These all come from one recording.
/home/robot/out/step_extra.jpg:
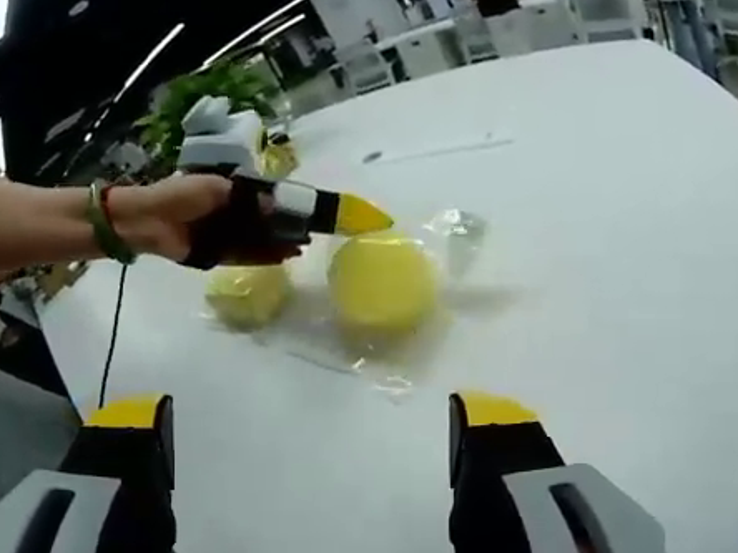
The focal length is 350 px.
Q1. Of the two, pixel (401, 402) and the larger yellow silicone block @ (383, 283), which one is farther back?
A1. the larger yellow silicone block @ (383, 283)

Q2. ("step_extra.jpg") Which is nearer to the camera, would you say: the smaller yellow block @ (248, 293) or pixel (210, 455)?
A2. pixel (210, 455)

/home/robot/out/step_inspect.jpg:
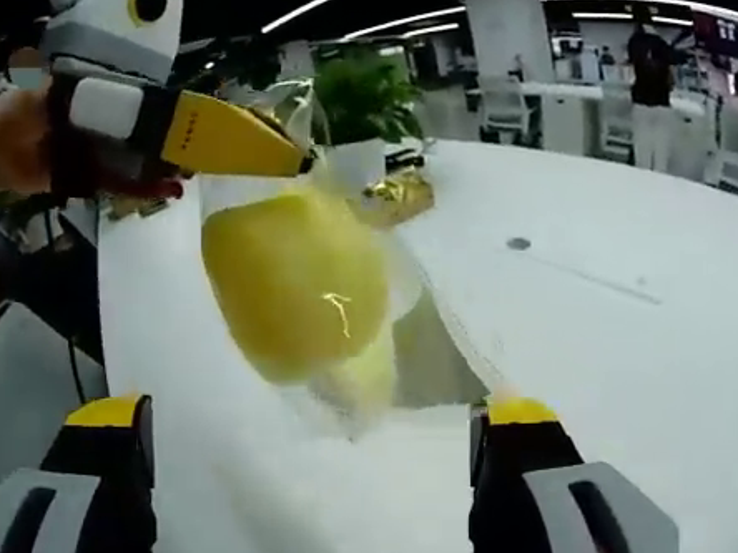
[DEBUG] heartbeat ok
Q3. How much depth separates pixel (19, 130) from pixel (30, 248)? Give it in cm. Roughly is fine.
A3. ~69 centimeters

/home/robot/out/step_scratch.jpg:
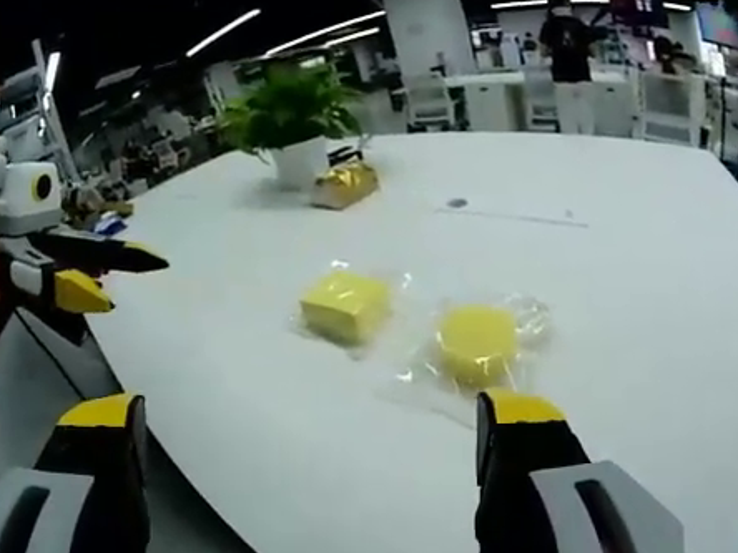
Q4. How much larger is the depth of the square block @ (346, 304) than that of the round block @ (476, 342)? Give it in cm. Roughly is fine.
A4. ~8 centimeters

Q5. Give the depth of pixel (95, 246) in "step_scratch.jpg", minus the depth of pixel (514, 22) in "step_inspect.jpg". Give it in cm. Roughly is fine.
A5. -370 centimeters

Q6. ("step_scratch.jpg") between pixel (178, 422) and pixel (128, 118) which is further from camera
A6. pixel (128, 118)

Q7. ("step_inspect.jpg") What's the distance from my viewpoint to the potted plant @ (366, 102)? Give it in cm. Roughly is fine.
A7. ~69 centimeters

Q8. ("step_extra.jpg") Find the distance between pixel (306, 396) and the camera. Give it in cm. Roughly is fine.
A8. ~26 centimeters

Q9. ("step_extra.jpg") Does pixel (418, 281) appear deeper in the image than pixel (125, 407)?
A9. yes

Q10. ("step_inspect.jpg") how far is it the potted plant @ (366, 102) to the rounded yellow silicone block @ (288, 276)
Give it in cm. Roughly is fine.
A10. ~69 centimeters

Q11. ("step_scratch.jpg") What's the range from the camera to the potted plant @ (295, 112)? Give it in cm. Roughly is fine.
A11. ~77 centimeters

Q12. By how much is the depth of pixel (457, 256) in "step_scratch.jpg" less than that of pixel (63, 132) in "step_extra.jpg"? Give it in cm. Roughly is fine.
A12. 315 centimeters

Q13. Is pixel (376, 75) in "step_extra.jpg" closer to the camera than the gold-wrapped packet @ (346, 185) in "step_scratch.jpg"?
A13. no

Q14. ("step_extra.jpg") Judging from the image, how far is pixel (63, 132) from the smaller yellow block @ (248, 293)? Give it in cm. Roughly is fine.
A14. ~615 centimeters

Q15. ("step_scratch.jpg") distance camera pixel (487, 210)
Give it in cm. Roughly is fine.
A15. ~60 centimeters

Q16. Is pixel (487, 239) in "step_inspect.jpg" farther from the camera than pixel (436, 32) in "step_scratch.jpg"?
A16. no

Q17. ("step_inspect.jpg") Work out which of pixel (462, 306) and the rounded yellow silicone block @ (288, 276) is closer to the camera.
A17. the rounded yellow silicone block @ (288, 276)

